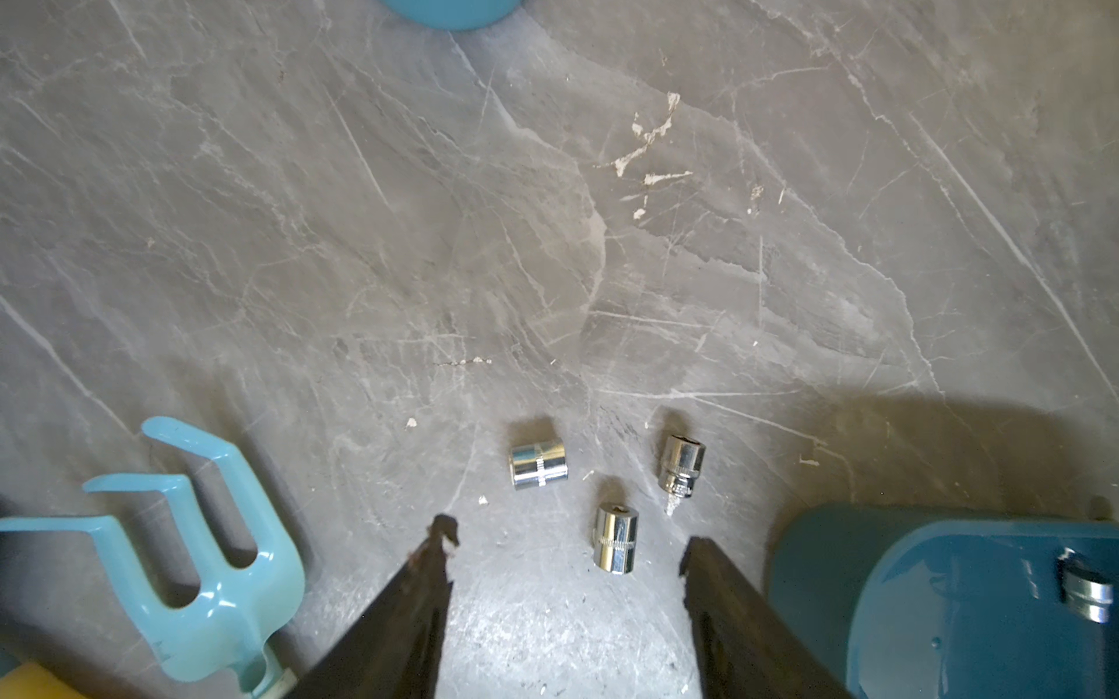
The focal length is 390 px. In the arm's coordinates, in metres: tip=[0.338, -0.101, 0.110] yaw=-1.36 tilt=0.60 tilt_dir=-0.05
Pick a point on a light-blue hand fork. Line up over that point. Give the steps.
Light-blue hand fork: at (211, 630)
Where the gripper would land: (528, 479)
Error right in the image ≈ -0.133 m
Error up in the image ≈ -0.056 m
Image right, in the arm's axes = (cos(yaw), sin(yaw)) = (cos(-1.36), sin(-1.36)) = (0.209, -0.978)
Image up, in the arm's axes = (-sin(yaw), cos(yaw)) = (0.978, 0.209)
Move = error right × image right + error up × image up = -0.133 × (0.209, -0.978) + (-0.056) × (0.978, 0.209) = (-0.083, 0.118) m
New position = tip + move = (0.338, -0.101) + (-0.083, 0.118) = (0.255, 0.017) m
Distance to move = √((-0.083)² + 0.118²) = 0.144 m
Lined up already (within 0.02 m)? 0.144 ≥ 0.02, so no
